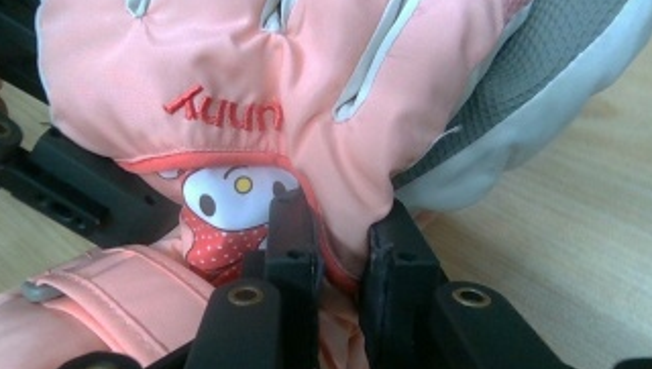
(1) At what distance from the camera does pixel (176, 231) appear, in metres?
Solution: 0.099 metres
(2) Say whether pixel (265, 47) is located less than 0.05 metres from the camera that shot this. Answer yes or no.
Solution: no
